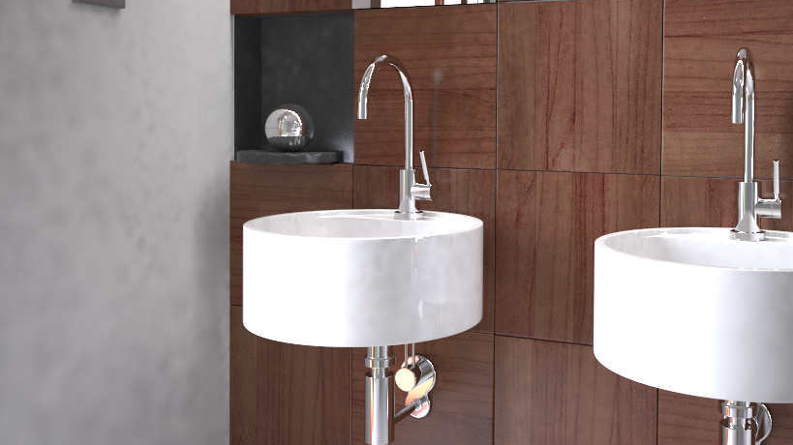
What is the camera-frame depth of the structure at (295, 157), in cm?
182.1
